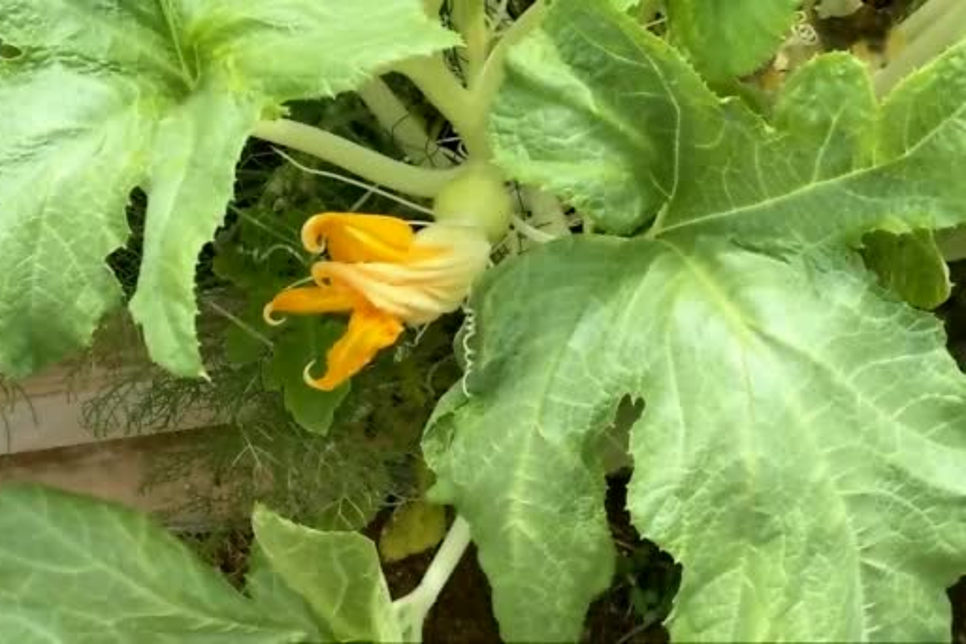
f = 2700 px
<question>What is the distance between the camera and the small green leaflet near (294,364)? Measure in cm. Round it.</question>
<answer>176 cm.</answer>
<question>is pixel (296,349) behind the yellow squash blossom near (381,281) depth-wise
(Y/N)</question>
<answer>Y.</answer>
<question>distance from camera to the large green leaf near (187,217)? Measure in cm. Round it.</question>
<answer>142 cm.</answer>
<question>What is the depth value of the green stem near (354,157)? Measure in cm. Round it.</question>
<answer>162 cm.</answer>
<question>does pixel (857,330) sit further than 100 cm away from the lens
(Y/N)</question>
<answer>Y.</answer>
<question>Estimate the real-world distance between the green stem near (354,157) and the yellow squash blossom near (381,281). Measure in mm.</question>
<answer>132 mm.</answer>
